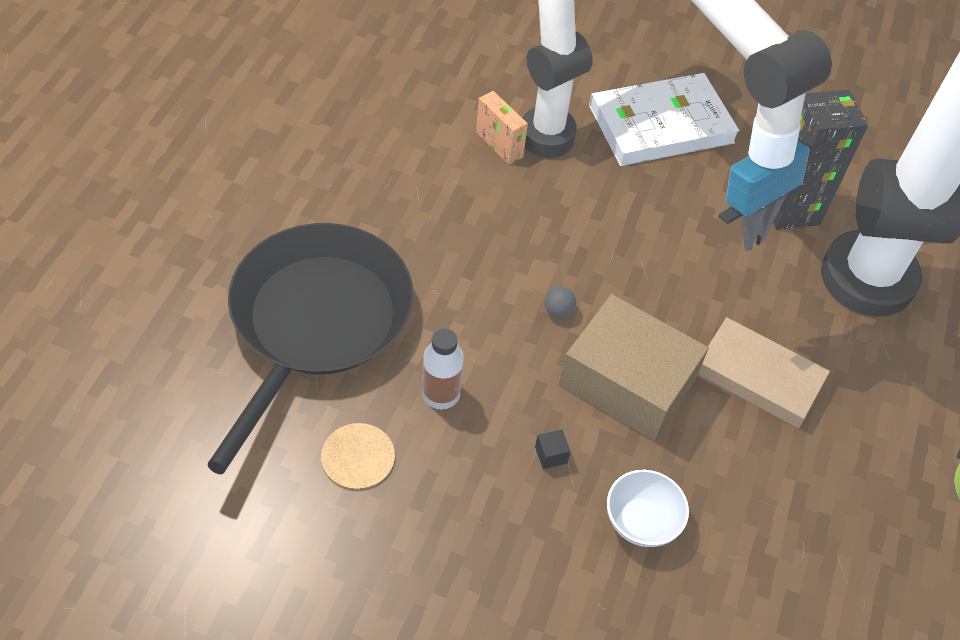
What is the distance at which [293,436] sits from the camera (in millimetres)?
1402

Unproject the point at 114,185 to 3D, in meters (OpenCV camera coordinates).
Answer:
(-0.522, -0.192, 1.616)

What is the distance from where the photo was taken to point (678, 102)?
5.736 ft

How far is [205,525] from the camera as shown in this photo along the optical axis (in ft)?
4.355

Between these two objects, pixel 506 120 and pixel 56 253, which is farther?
pixel 506 120

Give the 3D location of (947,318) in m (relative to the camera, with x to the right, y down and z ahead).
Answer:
(0.650, -0.002, 1.575)

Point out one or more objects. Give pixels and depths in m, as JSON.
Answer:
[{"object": "box", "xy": [763, 372], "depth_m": 1.471}]

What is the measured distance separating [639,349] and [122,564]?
66.7 cm

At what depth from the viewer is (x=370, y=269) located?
1.552m

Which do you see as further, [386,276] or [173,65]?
[173,65]

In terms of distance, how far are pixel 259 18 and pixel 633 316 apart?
0.833 meters

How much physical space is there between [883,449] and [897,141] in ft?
1.858

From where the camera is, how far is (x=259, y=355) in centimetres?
146.7

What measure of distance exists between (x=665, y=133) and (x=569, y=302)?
1.205 feet

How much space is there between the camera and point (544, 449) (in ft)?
4.520

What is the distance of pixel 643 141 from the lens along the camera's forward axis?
1695 millimetres

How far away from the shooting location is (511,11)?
1887 mm

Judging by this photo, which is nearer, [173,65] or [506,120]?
[506,120]
